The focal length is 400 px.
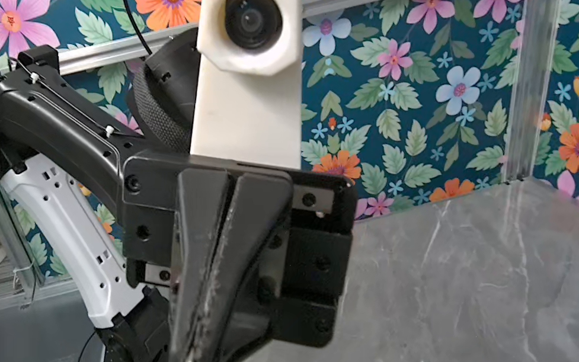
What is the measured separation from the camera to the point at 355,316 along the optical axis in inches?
24.04

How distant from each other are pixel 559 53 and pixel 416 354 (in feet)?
1.92

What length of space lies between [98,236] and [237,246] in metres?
0.36

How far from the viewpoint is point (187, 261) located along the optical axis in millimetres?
116

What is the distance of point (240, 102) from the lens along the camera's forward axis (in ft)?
0.59

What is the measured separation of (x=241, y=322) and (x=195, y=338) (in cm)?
5.0

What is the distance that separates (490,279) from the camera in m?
0.66

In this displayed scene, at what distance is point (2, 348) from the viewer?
57.9cm

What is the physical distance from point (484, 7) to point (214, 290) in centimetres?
83.9

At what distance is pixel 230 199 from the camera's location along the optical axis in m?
0.15

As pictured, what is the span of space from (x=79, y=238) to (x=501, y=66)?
2.671 feet

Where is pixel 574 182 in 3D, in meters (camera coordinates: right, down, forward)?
(0.505, 0.004, 0.842)

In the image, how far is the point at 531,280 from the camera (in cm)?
65.0

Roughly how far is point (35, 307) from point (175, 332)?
736 mm

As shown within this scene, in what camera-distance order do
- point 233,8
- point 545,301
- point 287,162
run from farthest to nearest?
1. point 545,301
2. point 287,162
3. point 233,8

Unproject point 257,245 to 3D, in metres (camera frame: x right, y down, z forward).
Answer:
(-0.011, 0.021, 0.135)

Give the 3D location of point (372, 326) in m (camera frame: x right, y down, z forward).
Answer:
(0.110, 0.194, 0.594)

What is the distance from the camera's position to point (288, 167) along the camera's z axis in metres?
0.18

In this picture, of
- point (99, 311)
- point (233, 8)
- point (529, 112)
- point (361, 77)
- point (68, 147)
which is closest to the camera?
point (233, 8)

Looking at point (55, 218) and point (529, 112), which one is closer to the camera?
point (55, 218)

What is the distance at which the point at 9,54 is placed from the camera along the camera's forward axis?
0.58m

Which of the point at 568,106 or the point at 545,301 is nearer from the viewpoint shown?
the point at 545,301

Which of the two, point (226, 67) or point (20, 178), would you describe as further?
point (20, 178)
